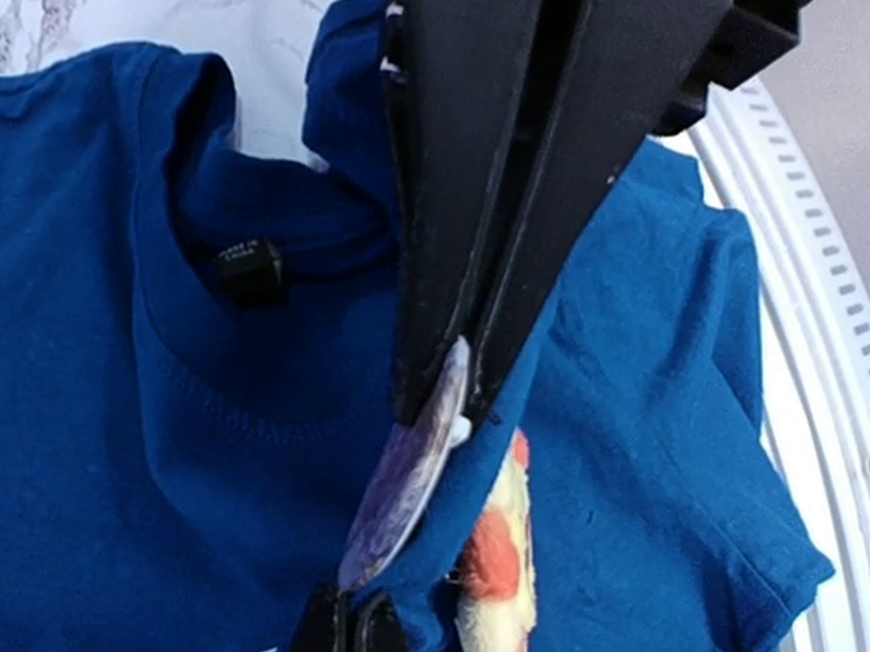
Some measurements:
Work out how far the gripper fingertips are from the clothing at (63, 481). (Unit: centimeters)
9.4 centimeters.
